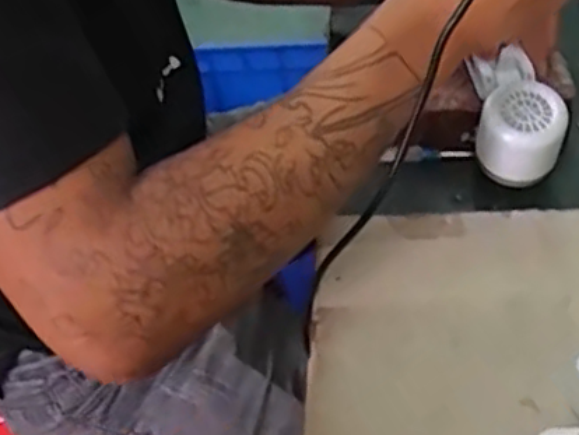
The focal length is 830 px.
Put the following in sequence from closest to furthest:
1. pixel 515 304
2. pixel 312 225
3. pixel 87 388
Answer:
1. pixel 312 225
2. pixel 515 304
3. pixel 87 388

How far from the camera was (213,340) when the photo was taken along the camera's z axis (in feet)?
2.303

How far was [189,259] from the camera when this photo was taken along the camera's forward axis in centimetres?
42.7

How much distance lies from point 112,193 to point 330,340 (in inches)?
6.78

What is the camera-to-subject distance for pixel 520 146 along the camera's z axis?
1.793ft

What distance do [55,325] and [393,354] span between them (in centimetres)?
19.9

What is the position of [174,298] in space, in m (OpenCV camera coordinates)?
(-0.058, 0.042, 0.434)

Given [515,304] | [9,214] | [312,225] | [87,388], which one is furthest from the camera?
[87,388]

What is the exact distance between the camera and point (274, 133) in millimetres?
450

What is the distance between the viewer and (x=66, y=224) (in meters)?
0.414

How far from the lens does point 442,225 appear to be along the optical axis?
56.8 centimetres

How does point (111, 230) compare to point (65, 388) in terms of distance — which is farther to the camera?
point (65, 388)

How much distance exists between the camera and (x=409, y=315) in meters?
0.527

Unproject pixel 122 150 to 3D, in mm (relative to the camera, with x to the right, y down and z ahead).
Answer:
(-84, -34, 438)

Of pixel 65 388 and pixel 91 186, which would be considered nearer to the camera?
pixel 91 186

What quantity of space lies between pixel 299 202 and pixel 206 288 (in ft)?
0.220

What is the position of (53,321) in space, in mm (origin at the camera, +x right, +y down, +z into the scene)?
(-117, 52, 433)

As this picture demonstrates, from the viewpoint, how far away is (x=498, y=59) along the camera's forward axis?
58.2 centimetres

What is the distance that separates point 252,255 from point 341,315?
0.109 meters

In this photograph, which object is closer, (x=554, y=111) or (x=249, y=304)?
(x=554, y=111)

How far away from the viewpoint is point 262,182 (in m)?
0.441

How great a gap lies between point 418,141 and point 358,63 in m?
0.156
